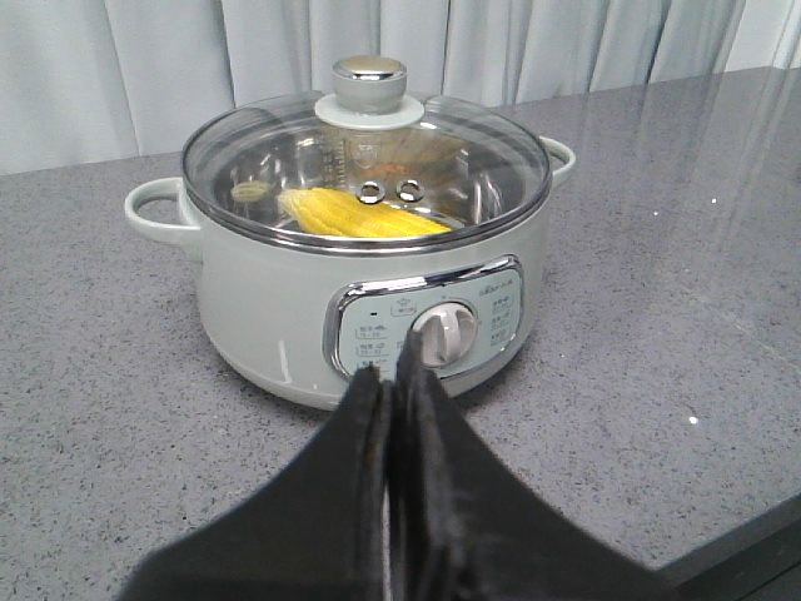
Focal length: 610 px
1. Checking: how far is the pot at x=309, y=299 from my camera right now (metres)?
0.326 m
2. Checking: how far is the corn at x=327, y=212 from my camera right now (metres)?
0.440 m
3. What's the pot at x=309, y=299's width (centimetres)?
25.1 cm
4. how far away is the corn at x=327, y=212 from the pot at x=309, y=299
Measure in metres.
0.128 m
